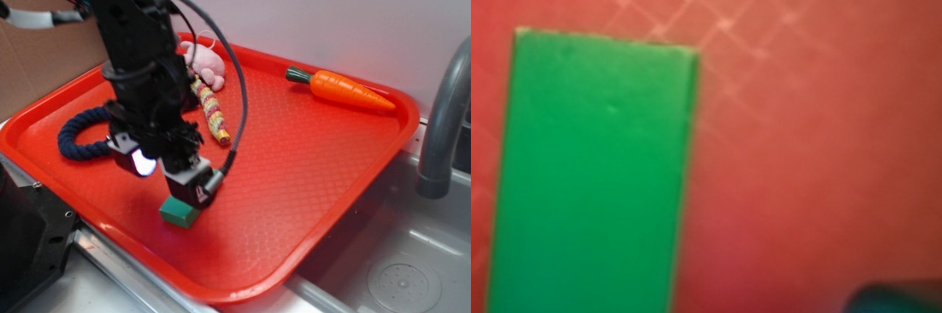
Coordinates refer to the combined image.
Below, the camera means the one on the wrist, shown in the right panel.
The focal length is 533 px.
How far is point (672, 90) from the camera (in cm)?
8.2
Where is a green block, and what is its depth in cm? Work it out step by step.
Location: (589, 230)
Edge pixels: (495, 220), (678, 242)
Size in pixels = √((678 - 495)² + (242 - 220)²) = 184 px
Actual size ≈ 2.9 cm
Distance = focal length · actual size / size in pixels = 533 · 2.9 / 184 = 8.4 cm
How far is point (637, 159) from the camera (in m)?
0.083
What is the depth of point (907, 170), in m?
0.095
